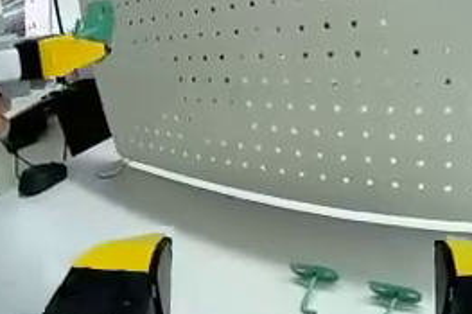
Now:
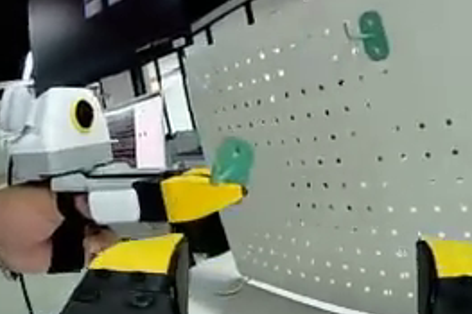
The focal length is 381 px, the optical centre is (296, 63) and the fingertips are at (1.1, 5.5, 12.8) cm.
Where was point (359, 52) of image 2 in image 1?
out of view
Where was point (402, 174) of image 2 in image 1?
[266, 51]
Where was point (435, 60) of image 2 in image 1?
out of view
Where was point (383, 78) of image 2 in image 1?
out of view
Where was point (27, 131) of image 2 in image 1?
out of view
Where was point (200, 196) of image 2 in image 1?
[69, 53]
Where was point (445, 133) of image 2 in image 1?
[305, 12]
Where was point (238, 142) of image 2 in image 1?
[104, 3]
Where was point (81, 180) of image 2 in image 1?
out of view
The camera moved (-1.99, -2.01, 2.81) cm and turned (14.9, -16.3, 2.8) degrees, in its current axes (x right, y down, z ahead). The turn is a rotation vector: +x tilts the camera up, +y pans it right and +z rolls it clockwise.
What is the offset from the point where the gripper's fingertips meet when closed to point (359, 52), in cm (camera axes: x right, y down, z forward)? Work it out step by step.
In image 1: out of view, so can't triangulate
Depth ≈ 34.9 cm
Right of the camera = (x - centre x) × depth / focal length = (359 - 296) × 34.9 / 381 = 5.8 cm
Down from the camera = (y - centre y) × depth / focal length = (52 - 63) × 34.9 / 381 = -1.0 cm
Offset = (right, down, depth) - fingertips = (5.8, -1.0, 34.9) - (1.1, 5.5, 12.8) = (4.7, -6.5, 22.1) cm
If I closed now, would that point be between the fingertips? no
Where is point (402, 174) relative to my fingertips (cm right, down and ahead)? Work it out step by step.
In image 1: (266, 51)
Lens distortion: too large to triangulate
Depth ≈ 32.7 cm
Right of the camera ≈ 9.7 cm
Down from the camera ≈ 10.1 cm
Offset = (right, down, depth) - fingertips = (9.7, 10.1, 32.7) - (1.1, 5.5, 12.8) = (8.6, 4.6, 19.9) cm
If I closed now, would that point be between the fingertips? no
